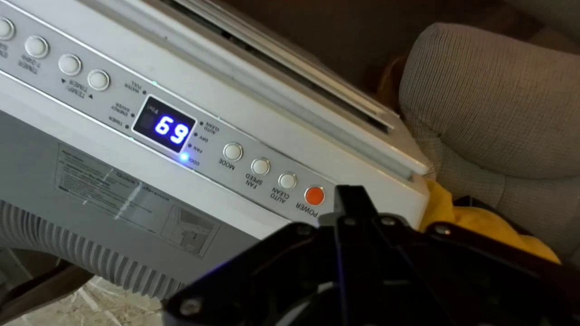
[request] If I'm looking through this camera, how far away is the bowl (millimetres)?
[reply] bowl not visible
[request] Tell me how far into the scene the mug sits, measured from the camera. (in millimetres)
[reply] not in the image
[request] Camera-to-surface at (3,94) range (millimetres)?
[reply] 250mm
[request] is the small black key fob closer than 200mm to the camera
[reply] no small black key fob visible
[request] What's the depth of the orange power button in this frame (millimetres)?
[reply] 281mm
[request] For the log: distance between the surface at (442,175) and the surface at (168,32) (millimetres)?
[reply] 593mm
